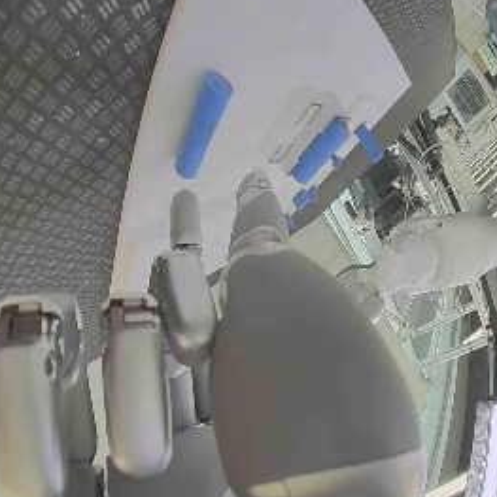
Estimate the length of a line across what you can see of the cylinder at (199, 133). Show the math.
Physical size ~ 5.0 cm
Edge pixels: (184, 178), (220, 75)
Size in pixels = sqrt((220 - 184)**2 + (178 - 75)**2) = 109 px
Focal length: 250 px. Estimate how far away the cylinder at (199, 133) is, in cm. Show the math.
Depth = focal length * physical size / size in pixels = 250 * 5.0 / 109 = 11.5 cm
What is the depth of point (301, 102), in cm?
16.3
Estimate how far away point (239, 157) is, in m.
0.19
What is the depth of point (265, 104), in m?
0.15
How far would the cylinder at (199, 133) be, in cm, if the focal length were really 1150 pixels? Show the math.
Depth = focal length * physical size / size in pixels = 1150 * 5.0 / 109 = 52.8 cm
